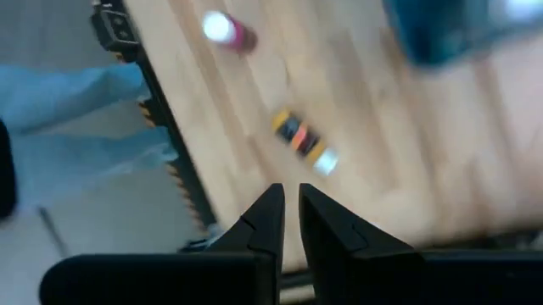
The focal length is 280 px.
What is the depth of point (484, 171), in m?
0.333
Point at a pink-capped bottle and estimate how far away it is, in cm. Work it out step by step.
Position in the image: (225, 30)
Opposite edges: (223, 45), (234, 19)
Size in the image = √((234 - 223)² + (45 - 19)²) = 28 px
Actual size ≈ 2.8 cm
Distance = focal length × actual size / size in the image = 280 × 2.8 / 28 = 28.0 cm
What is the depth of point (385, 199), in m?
0.369
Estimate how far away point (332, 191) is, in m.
0.384
